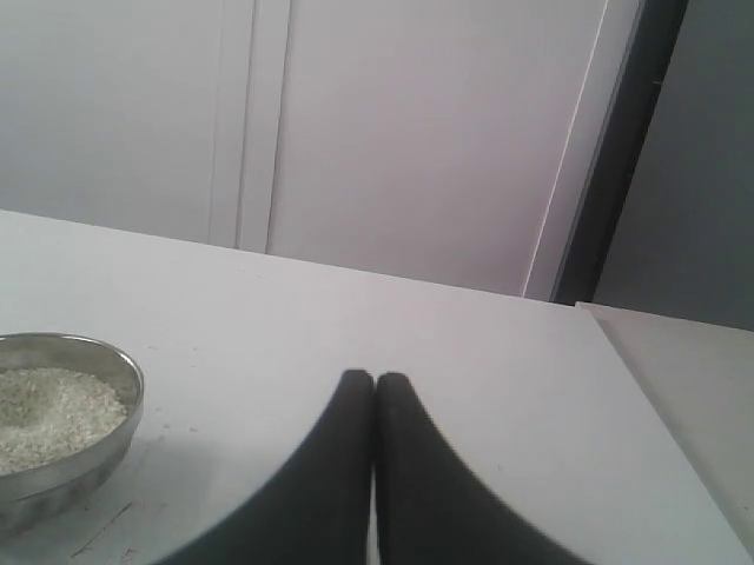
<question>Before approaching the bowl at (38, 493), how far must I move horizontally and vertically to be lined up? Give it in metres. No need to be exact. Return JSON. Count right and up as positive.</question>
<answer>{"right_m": -0.18, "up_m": -0.15}</answer>
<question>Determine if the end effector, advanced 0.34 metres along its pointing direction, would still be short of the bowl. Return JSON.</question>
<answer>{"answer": false}</answer>
